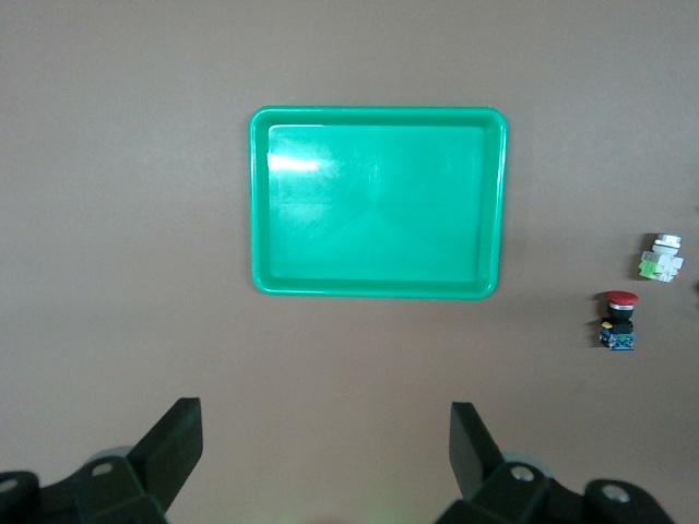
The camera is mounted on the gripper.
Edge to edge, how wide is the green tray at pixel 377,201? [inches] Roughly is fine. 13 in
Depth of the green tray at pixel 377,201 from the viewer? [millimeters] 588 mm
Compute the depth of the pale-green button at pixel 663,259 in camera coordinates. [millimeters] 553 mm
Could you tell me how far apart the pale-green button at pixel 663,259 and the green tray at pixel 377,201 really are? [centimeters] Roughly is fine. 39 cm
